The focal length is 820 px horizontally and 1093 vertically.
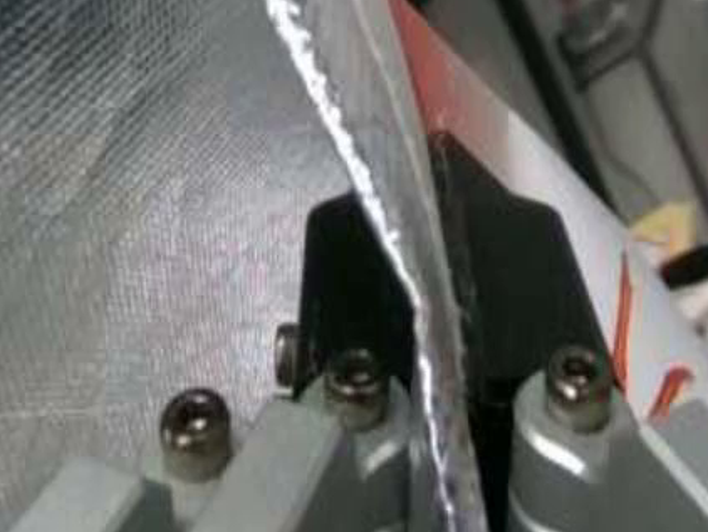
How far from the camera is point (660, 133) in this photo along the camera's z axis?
176.6 cm

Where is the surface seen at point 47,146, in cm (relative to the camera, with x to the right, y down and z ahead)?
(-6.8, -2.0, 18.0)

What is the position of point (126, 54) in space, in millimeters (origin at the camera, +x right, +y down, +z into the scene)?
(-50, -35, 176)

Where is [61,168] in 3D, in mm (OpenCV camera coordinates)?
(-66, -16, 182)

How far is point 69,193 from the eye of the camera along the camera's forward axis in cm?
18.3

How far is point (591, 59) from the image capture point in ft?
5.843

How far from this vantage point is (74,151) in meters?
0.182

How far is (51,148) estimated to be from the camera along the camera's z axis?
18.0 cm

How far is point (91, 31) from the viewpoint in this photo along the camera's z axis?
17.3 cm

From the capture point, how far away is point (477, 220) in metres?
0.129

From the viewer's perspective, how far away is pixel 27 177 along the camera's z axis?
0.180 meters

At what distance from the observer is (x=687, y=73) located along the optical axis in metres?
1.978
